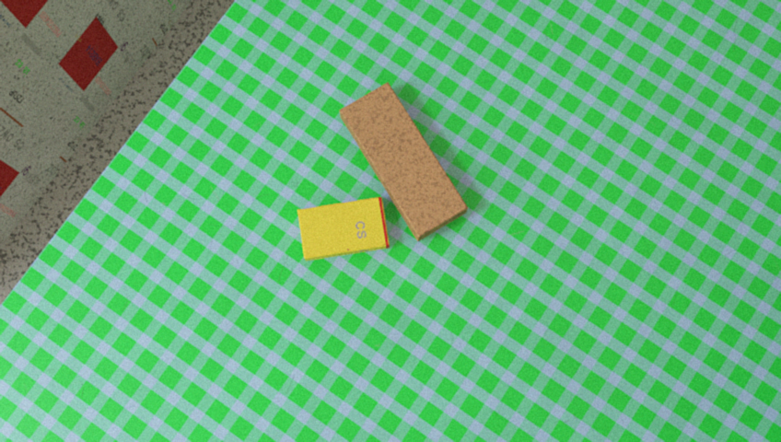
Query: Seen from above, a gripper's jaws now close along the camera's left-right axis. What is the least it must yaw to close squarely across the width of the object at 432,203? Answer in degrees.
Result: Approx. 31 degrees
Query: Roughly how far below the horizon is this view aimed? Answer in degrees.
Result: Approx. 78 degrees
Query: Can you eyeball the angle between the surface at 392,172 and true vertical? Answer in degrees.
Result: Approx. 90 degrees
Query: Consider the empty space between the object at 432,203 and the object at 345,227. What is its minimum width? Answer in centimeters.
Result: Approx. 0.6 cm
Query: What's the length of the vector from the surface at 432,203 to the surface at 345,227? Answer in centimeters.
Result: Approx. 6.4 cm
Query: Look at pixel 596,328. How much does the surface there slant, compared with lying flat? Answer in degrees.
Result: Approx. 0 degrees
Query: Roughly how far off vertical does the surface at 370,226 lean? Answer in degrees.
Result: Approx. 90 degrees
